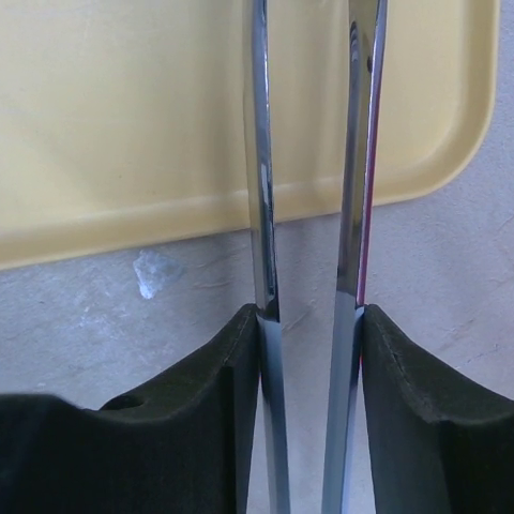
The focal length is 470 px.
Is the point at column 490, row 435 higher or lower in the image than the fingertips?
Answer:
lower
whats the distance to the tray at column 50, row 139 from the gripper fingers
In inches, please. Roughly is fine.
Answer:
4
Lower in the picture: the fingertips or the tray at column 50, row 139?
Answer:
the fingertips
